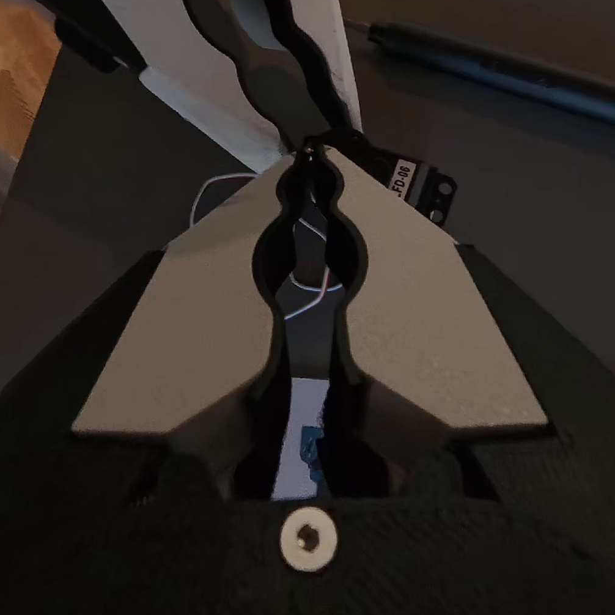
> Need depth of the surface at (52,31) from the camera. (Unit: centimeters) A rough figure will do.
136 cm
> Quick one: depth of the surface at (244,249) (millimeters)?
96 mm
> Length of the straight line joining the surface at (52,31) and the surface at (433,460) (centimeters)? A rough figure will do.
174 cm
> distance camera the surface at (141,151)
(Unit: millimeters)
207 mm
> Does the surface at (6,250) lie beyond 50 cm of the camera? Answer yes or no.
no
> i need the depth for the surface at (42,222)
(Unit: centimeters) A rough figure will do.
21 cm
